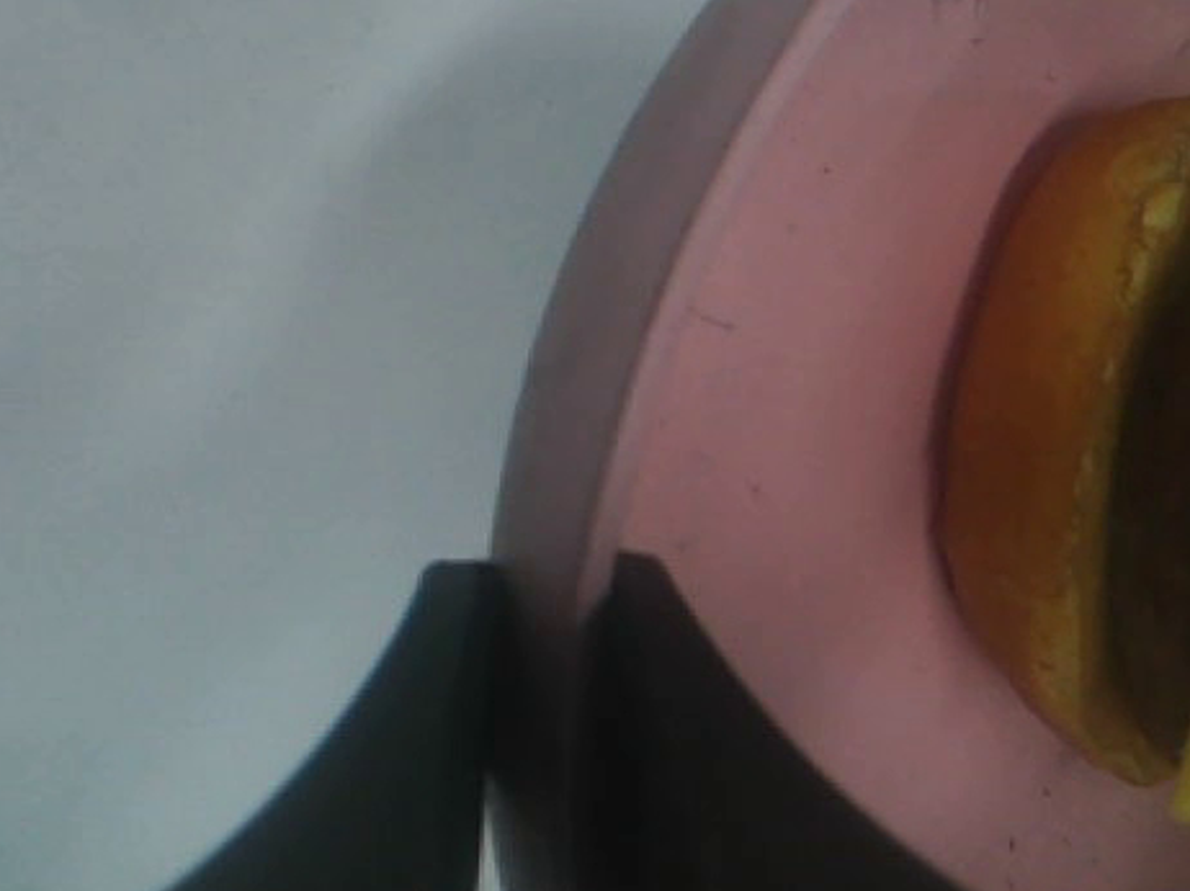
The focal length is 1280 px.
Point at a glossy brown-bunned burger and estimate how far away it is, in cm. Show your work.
Pixel: (1132, 449)
Edge pixels: (1148, 104), (1148, 784)
Size in pixels = 784 - 104 = 680 px
Physical size ≈ 8.6 cm
Depth = focal length · physical size / size in pixels = 1280 · 8.6 / 680 = 16.2 cm
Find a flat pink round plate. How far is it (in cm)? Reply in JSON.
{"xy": [794, 395], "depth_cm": 15.4}
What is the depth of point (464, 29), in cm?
30.9
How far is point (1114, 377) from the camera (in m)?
0.157
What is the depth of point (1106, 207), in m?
0.163
